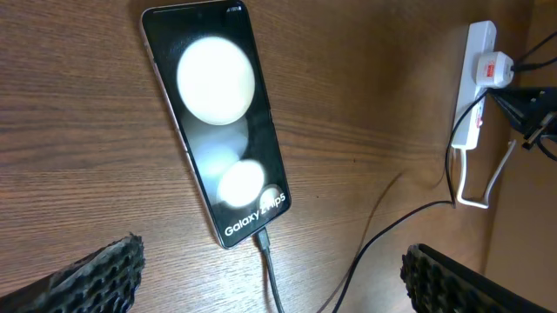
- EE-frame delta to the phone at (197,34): left by 5 centimeters / up by 6 centimeters / forward by 12 centimeters
